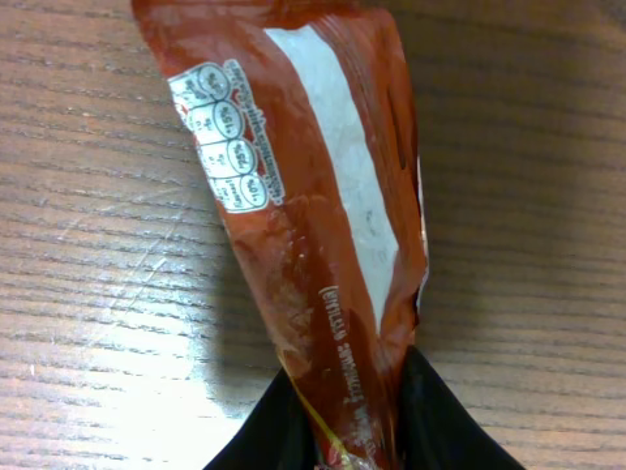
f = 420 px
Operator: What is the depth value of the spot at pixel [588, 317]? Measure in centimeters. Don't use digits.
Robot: Ten centimetres
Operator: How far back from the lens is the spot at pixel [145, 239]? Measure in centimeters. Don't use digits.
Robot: Ten centimetres
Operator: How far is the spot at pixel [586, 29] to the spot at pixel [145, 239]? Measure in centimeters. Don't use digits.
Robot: Eleven centimetres
